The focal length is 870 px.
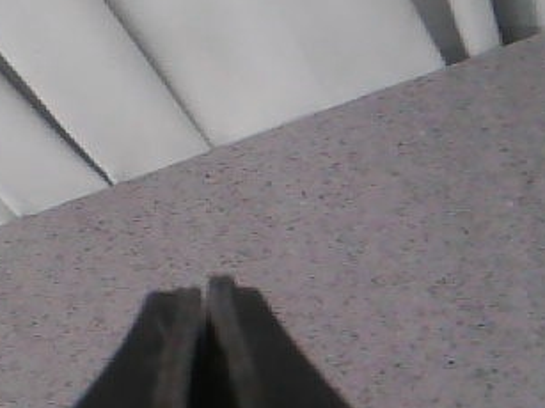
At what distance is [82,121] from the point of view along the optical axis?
2.099ft

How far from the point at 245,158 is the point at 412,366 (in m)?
0.224

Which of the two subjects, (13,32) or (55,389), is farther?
(55,389)

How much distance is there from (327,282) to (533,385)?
143mm

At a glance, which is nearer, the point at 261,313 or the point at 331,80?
the point at 261,313

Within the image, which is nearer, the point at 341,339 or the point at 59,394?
the point at 341,339

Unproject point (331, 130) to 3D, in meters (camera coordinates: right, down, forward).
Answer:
(0.045, -0.056, 0.667)

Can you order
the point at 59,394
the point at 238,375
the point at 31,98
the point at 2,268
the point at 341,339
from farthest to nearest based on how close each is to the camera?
the point at 2,268 → the point at 31,98 → the point at 59,394 → the point at 341,339 → the point at 238,375

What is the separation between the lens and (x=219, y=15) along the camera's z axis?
2.005ft

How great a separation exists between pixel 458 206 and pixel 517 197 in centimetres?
3.7

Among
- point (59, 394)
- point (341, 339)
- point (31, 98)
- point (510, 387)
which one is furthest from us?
point (31, 98)

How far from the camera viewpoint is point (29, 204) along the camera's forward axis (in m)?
0.710

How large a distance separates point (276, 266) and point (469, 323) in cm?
13.8

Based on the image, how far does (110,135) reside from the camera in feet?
2.164

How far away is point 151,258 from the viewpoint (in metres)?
0.648

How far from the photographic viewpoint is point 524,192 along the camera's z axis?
22.69 inches

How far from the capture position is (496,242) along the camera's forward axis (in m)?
0.561

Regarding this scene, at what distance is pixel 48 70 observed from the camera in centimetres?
59.0

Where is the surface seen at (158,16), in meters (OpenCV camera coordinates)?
(-0.081, -0.134, 0.610)

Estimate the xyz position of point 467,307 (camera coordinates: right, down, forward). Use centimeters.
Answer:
(11.6, 6.2, 54.0)

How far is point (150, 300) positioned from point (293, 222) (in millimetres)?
509

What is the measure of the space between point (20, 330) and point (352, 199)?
26.5 cm

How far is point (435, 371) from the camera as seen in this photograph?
1.713ft
